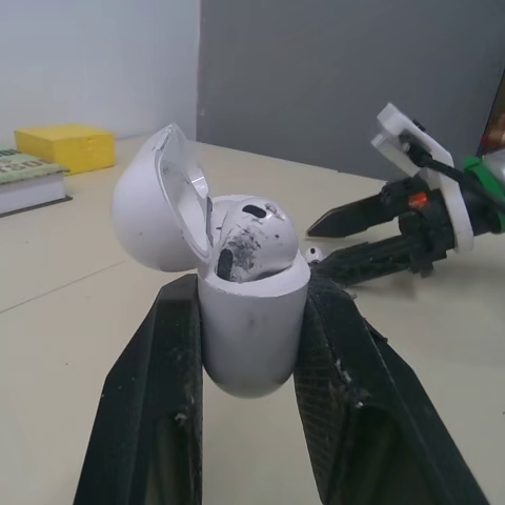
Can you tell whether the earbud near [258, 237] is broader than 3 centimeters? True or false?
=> False.
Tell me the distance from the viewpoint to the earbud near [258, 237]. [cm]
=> 7.1 centimeters.
